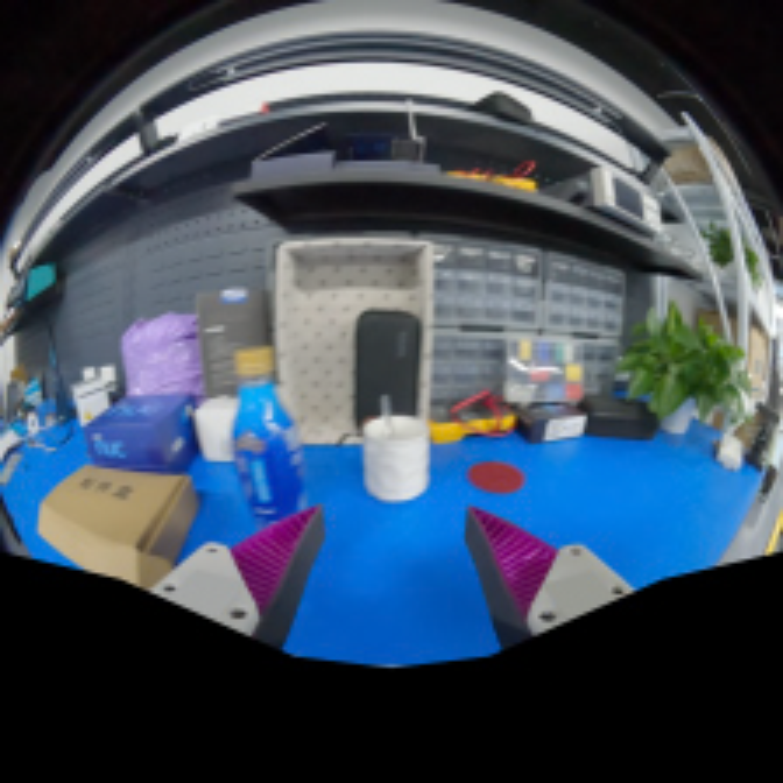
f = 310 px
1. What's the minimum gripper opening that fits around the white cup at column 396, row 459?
3.2 inches
